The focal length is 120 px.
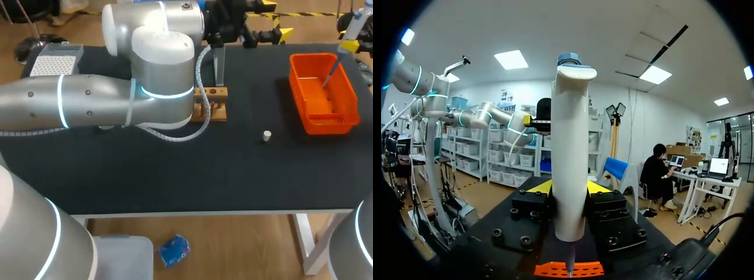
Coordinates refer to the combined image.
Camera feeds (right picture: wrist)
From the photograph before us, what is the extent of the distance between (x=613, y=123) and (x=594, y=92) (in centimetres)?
91.9

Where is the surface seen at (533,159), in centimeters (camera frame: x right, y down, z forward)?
(-72.1, 46.0, 232.1)

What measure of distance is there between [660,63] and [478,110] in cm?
276.0

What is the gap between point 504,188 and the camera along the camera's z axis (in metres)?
2.117

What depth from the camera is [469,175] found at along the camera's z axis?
2.227 meters

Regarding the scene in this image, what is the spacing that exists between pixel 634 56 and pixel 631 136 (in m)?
1.813

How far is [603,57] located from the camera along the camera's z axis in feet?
6.100

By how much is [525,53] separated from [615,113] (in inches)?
79.26

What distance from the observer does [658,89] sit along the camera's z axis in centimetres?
250.5

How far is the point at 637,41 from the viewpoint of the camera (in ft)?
4.112

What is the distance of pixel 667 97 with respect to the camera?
9.035ft

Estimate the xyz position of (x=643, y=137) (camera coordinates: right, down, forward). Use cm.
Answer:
(187.2, 3.2, 274.0)

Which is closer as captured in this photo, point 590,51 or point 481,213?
point 481,213

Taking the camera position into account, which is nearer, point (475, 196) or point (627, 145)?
point (475, 196)

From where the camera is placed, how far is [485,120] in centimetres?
66.4

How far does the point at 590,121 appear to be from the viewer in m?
2.257

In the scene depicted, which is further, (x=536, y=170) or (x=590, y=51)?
(x=536, y=170)
